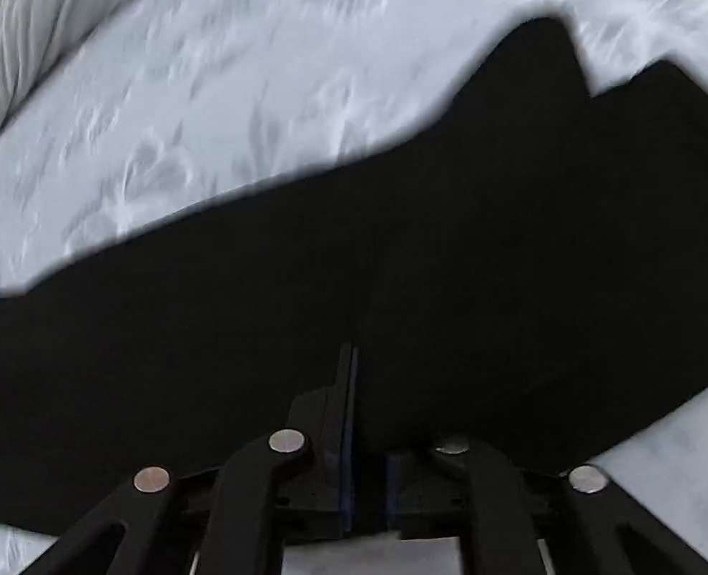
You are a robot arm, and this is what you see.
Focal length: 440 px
Pixel (68, 442) appears at a camera distance of 7.8 in.
Checking pixel (23, 300) against pixel (356, 231), the one with less depth is pixel (356, 231).
In camera coordinates, pixel (81, 75) has a depth of 20.7 in.
Of pixel (306, 192) and pixel (677, 393), the camera is closer to pixel (677, 393).
The camera depth at pixel (691, 500) is 3.8 in.
Pixel (23, 300) and pixel (677, 393) are 15.5 in apart.
Straight-line distance, pixel (81, 75) to pixel (356, 231): 24.5 in.
